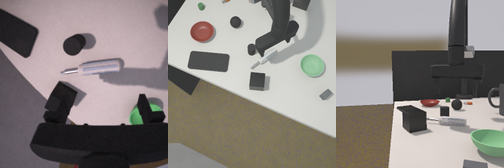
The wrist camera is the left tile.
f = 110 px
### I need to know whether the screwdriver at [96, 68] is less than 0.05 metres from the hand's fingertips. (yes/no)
No.

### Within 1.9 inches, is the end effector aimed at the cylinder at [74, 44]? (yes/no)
No.

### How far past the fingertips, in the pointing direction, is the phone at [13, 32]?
8.3 centimetres.

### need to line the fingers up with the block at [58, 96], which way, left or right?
Left.

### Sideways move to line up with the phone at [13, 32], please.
Left by 18.7 centimetres.

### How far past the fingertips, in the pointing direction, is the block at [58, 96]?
4.5 centimetres.

